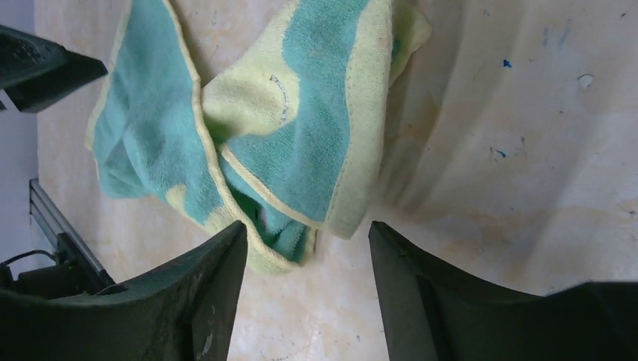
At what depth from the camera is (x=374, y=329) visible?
17.2cm

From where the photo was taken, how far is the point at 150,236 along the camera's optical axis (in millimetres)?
326

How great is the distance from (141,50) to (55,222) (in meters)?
0.421

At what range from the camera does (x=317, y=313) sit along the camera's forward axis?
19.6 cm

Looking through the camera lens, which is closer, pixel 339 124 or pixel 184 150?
pixel 339 124

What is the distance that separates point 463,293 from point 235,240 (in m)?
0.081

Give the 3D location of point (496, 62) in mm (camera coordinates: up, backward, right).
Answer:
(47, -126, 70)

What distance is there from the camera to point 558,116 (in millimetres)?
116

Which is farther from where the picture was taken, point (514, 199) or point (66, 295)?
point (66, 295)

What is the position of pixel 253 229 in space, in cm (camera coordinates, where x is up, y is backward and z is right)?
(-2.6, -18.1, -3.7)

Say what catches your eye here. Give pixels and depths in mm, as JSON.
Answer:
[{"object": "yellow-and-teal towel", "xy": [301, 128], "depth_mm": 152}]

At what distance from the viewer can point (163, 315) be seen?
0.064m

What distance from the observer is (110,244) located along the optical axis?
0.399m

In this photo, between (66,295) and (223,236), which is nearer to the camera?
(223,236)

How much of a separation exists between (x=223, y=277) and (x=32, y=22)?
68.1 centimetres

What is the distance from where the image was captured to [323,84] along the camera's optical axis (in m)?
0.136

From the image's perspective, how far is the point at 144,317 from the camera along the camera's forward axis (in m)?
0.057

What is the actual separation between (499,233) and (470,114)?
5.0 centimetres
